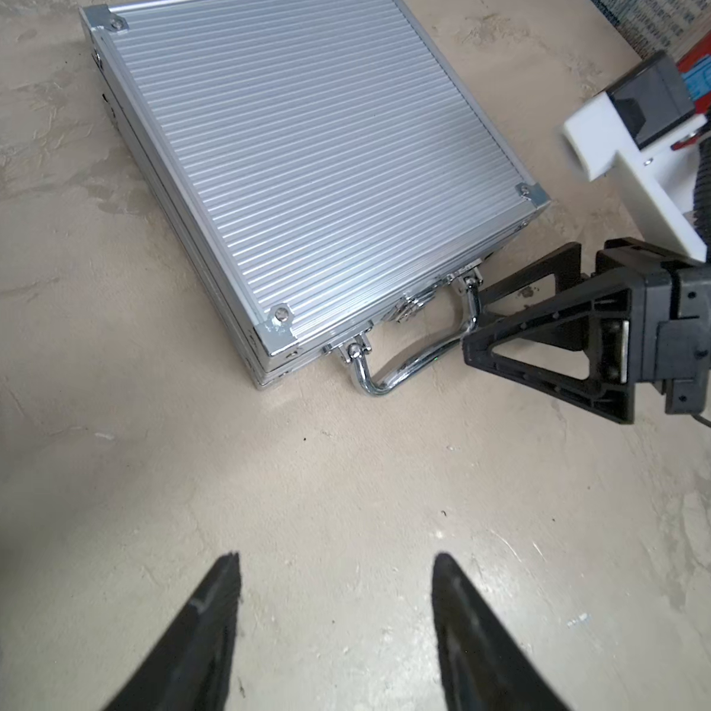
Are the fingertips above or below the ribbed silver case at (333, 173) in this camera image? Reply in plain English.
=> The fingertips appear below the ribbed silver case at (333, 173) in the camera image.
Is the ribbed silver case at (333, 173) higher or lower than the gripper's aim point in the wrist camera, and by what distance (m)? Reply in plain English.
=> The tool-frame vertical offset from the gripper line to the ribbed silver case at (333, 173) comes out to 0.069m up.
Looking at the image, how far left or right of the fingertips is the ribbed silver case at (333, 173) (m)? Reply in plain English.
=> Centering the tool tip on the ribbed silver case at (333, 173) calls for a sideways translation of 0.003m left.
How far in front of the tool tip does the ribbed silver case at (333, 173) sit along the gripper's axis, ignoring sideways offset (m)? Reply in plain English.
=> The gripper's remaining advance to be level with the ribbed silver case at (333, 173) is 0.170m.
